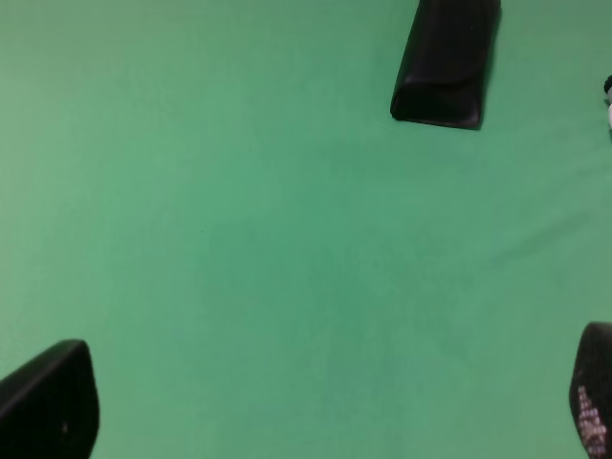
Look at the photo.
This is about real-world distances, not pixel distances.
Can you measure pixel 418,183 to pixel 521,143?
82 millimetres.
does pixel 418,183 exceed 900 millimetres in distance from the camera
No.
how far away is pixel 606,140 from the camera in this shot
417 millimetres.
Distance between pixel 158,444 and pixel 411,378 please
145 millimetres.
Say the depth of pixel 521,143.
411 millimetres.
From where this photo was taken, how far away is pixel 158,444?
315 millimetres.
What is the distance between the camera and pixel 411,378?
337 millimetres.
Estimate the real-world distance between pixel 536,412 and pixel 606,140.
204 millimetres.
